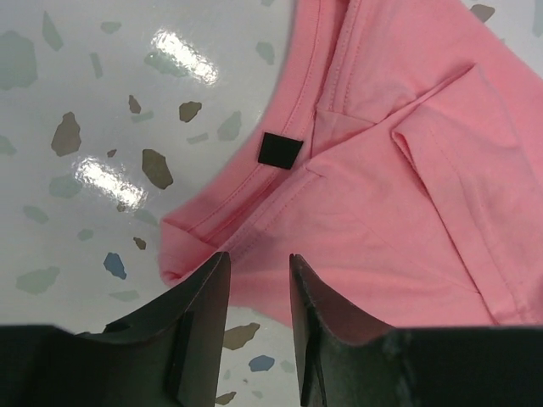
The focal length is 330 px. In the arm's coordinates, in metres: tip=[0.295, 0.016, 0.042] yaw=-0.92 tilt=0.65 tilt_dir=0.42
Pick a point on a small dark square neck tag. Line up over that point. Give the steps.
Small dark square neck tag: at (280, 150)
Where the gripper would land: (251, 241)
Error right in the picture ≈ 0.016 m
Error up in the picture ≈ 0.047 m
Picture right, in the arm's axes = (cos(yaw), sin(yaw)) = (cos(-0.92), sin(-0.92)) = (0.606, -0.796)
Picture up, in the arm's axes = (-sin(yaw), cos(yaw)) = (0.796, 0.606)
Move = error right × picture right + error up × picture up = 0.016 × (0.606, -0.796) + 0.047 × (0.796, 0.606) = (0.047, 0.016) m
Target = tip + move = (0.295, 0.016) + (0.047, 0.016) = (0.342, 0.032) m
Distance to move = √(0.047² + 0.016²) = 0.050 m
Lined up to begin with (within 0.02 m)? 0.050 ≥ 0.02, so no
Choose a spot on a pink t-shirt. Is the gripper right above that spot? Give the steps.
Pink t-shirt: at (410, 198)
Where the gripper would land: (251, 241)
Error right in the picture ≈ 0.091 m
Error up in the picture ≈ 0.021 m
Picture right, in the arm's axes = (cos(yaw), sin(yaw)) = (cos(-0.92), sin(-0.92)) = (0.606, -0.796)
Picture up, in the arm's axes = (-sin(yaw), cos(yaw)) = (0.796, 0.606)
Move = error right × picture right + error up × picture up = 0.091 × (0.606, -0.796) + 0.021 × (0.796, 0.606) = (0.072, -0.060) m
Target = tip + move = (0.295, 0.016) + (0.072, -0.060) = (0.367, -0.044) m
Distance to move = √(0.072² + (-0.060)²) = 0.094 m
Lined up (within 0.02 m)? 0.094 ≥ 0.02, so no
